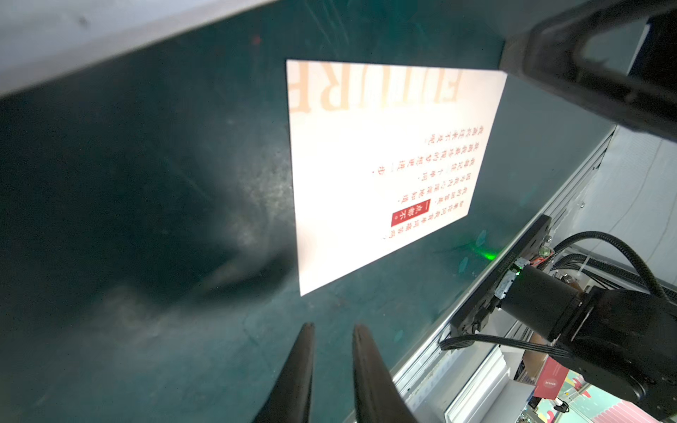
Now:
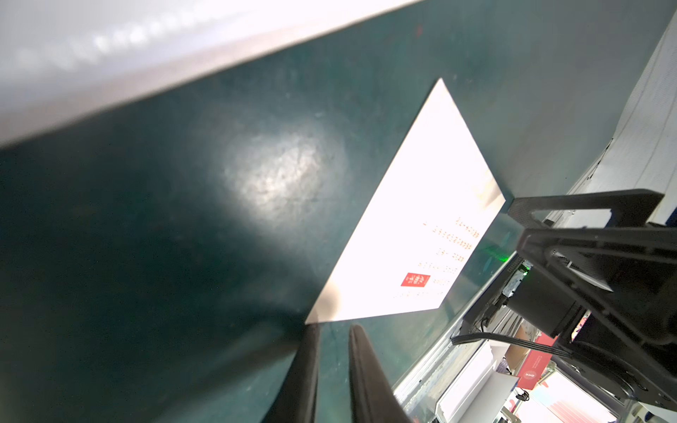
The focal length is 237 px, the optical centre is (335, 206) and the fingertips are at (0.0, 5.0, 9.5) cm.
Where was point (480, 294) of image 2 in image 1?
[466, 297]
